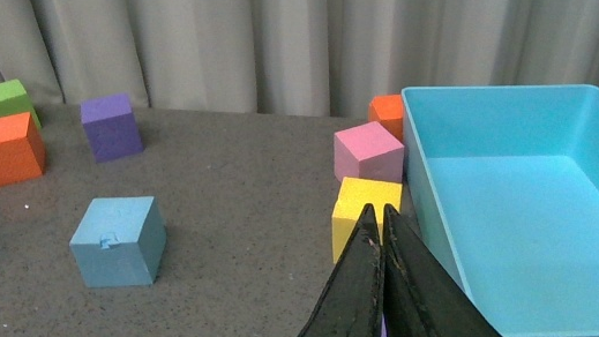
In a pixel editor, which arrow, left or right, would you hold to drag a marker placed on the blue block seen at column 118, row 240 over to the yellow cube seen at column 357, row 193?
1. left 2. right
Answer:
2. right
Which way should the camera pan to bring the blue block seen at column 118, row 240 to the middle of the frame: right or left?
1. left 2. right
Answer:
1. left
